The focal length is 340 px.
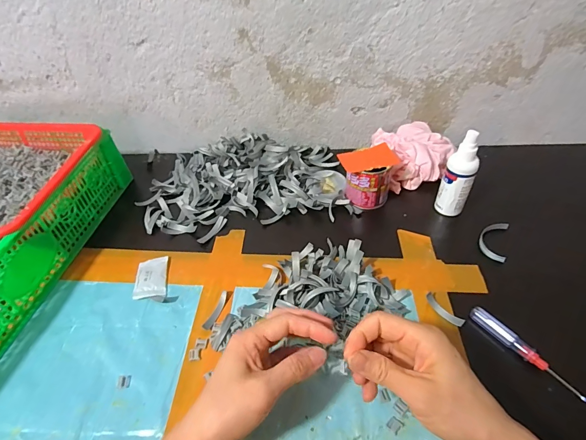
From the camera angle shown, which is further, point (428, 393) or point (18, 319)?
point (18, 319)

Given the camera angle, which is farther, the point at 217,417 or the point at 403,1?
the point at 403,1

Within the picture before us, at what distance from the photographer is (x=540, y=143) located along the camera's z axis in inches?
24.47

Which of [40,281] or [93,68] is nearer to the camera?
[40,281]

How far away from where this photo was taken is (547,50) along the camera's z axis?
516 mm

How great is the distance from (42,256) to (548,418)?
0.612 m

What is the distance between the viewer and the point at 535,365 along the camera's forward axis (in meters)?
0.348

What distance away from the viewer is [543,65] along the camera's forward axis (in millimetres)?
534

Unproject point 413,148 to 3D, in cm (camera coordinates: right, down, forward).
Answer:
(18.9, -11.2, 53.7)

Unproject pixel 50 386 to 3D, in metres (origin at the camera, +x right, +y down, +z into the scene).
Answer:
(-0.261, 0.179, 0.368)

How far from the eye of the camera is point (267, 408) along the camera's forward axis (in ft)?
0.843

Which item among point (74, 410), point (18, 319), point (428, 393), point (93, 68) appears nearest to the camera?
point (428, 393)

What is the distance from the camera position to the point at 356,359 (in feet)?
0.890

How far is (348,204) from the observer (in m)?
0.533

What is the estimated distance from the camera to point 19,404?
35.4cm

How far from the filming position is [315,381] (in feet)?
1.162

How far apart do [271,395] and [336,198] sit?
0.332 metres

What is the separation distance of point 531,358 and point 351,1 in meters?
0.496

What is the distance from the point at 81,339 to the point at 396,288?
38.4cm

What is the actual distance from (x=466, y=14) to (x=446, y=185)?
0.248 meters

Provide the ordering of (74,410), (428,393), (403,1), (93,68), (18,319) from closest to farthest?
(428,393) < (74,410) < (18,319) < (403,1) < (93,68)

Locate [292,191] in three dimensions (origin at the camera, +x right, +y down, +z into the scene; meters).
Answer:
(-0.001, -0.046, 0.550)

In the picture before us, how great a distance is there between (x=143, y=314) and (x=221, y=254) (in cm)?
12.4
